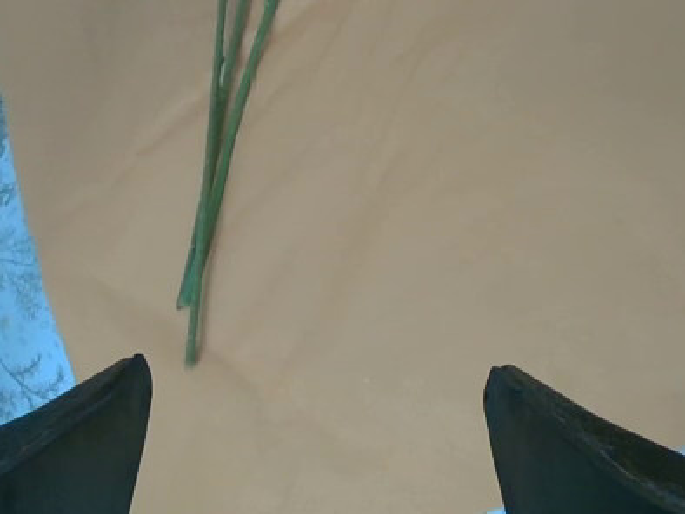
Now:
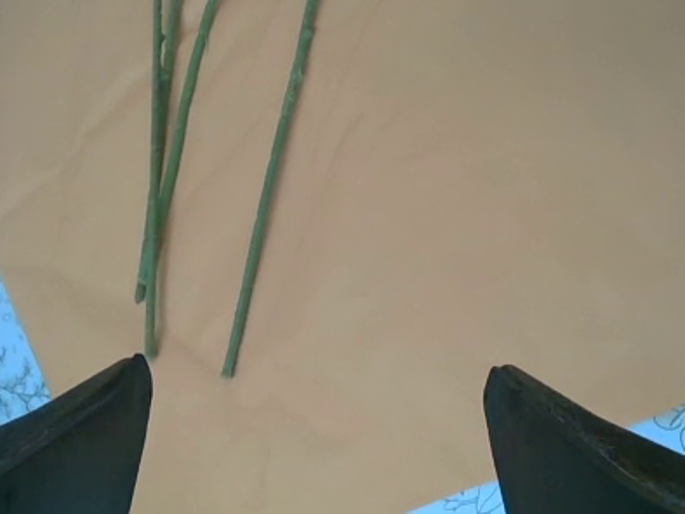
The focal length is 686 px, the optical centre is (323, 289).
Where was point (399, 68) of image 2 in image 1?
[445, 108]
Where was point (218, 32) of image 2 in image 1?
[273, 65]
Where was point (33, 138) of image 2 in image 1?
[86, 154]
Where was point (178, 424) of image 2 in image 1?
[207, 436]
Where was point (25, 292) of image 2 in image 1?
[65, 301]
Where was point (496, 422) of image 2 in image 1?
on the gripper
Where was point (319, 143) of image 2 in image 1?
[364, 173]
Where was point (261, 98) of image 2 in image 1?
[311, 128]
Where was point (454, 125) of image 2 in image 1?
[496, 164]
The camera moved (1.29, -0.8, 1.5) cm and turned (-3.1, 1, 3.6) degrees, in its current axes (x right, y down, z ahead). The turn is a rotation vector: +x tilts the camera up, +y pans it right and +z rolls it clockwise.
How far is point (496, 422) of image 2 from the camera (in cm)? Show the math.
Same point in image 1: it moves with the camera, so can't triangulate
Estimated depth ≈ 14.1 cm
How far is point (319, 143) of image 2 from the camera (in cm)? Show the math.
Same point in image 1: (364, 173)
Lens distortion: small
Corrected for the turn = (364, 173) rotated by (3.1, -1, -3.6) degrees = (344, 133)
Parallax in x = 344 - 319 = 25 px
Pixels from centre = 344 - 323 = 21 px
Depth = (focal length × move right - pixels from centre × move ahead) / parallax = (686 × 1.29 - 21 × 1.5) / 25 = (884.94 - 31.5) / 25 = 853.44 / 25 = 34.1 cm
